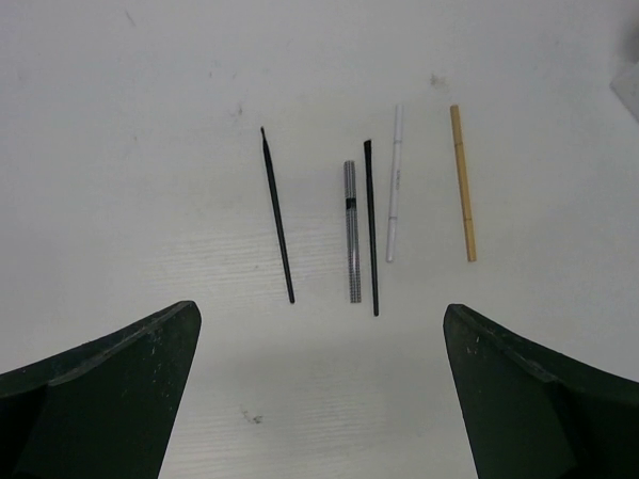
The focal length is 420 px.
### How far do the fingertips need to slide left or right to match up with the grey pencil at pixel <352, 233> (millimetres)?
right: 18 millimetres

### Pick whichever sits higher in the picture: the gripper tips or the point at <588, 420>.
the gripper tips

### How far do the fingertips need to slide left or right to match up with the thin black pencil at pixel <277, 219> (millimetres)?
left: 48 millimetres

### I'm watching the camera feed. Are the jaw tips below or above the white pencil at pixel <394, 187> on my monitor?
below

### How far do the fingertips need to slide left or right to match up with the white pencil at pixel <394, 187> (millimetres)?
right: 57 millimetres

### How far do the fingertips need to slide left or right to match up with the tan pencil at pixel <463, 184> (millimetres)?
right: 123 millimetres

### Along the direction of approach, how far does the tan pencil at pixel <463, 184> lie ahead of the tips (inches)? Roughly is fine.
9 inches

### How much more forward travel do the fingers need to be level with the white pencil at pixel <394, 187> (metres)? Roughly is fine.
0.22 metres

